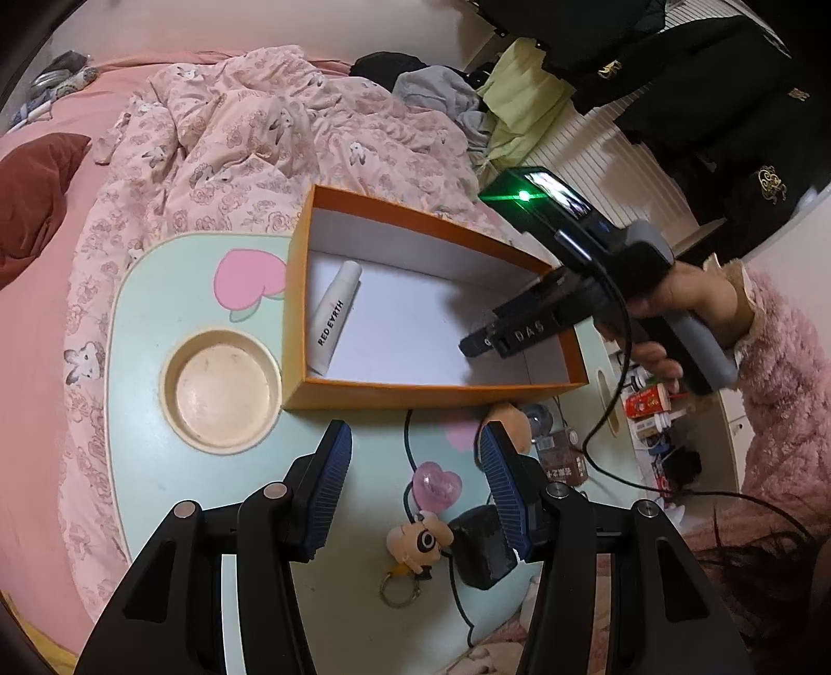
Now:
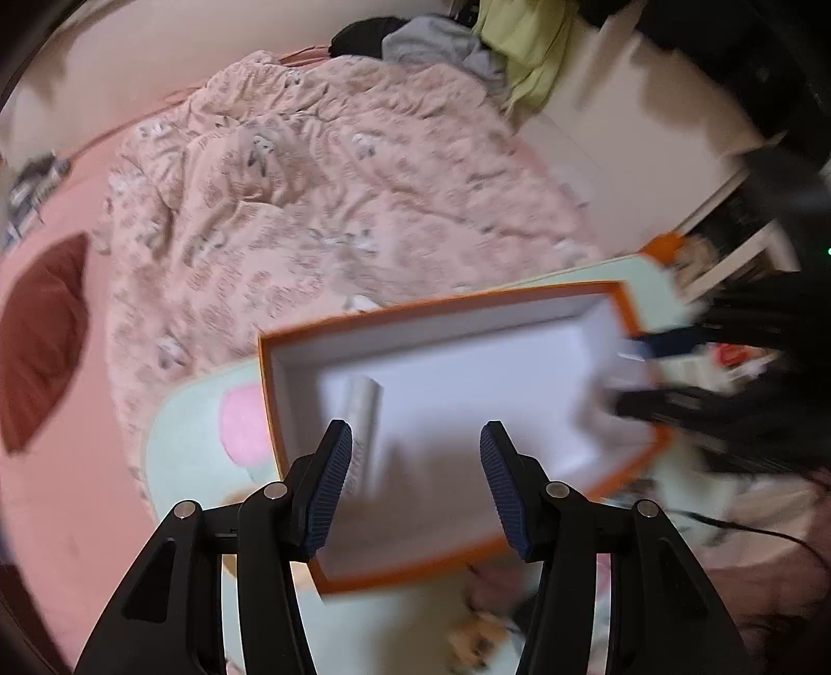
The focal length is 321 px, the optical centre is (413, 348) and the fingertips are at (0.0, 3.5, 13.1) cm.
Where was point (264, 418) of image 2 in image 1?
[262, 280]
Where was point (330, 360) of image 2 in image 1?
[329, 250]
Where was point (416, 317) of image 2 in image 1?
[407, 227]
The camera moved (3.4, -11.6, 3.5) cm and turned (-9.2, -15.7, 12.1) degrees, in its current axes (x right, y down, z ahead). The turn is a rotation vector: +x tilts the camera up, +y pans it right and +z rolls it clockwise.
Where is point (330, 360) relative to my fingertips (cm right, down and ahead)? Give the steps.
Match in image 1: (329, 250)
Lens distortion: small
Corrected for the turn = (329, 250) rotated by (9.2, 15.7, -12.1) degrees = (392, 207)
Parallax in y = 207 - 360 = -153 px
Pixels from centre = 207 - 348 = -141 px
Depth = (focal length * move down - pixels from centre * move ahead) / parallax = (321 * (-11.6) - (-141) * 3.5) / (-153) = (-3723.6 - (-493.5)) / (-153) = -3230.1 / (-153) = 21.1 cm
Right of the camera = (x - centre x) * depth / focal length = (330 - 413) * 21.1 / 321 = -5.5 cm
Down from the camera = (y - centre y) * depth / focal length = (360 - 348) * 21.1 / 321 = 0.8 cm
From the fingertips = (right, down, depth) - fingertips = (-5.5, 0.8, 21.1) - (0.0, 3.5, 13.1) = (-5.5, -2.7, 8.0) cm
Is that point where the fingertips would close? no
